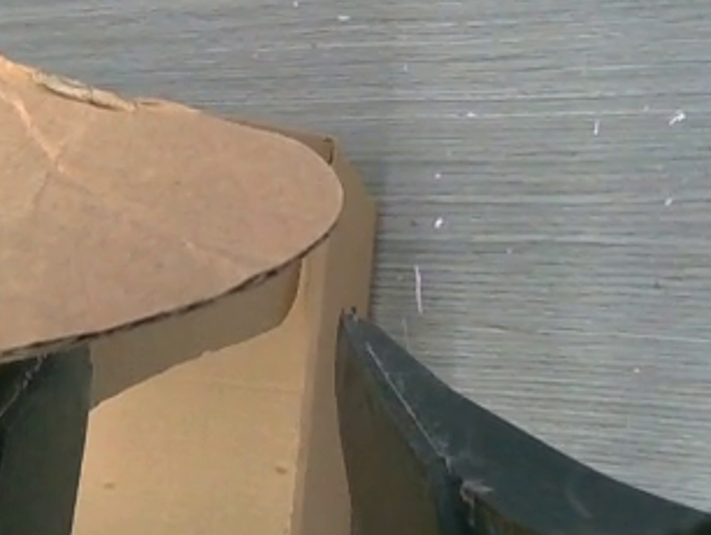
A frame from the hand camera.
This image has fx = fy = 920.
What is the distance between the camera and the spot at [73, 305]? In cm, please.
About 9.9 cm.
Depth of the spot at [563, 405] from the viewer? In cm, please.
About 31.6 cm.
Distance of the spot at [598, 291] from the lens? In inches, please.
About 12.6 in.
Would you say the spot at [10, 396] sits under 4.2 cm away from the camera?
Nope.
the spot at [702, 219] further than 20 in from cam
Nope.
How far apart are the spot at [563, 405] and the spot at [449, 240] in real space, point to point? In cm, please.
About 6.7 cm.
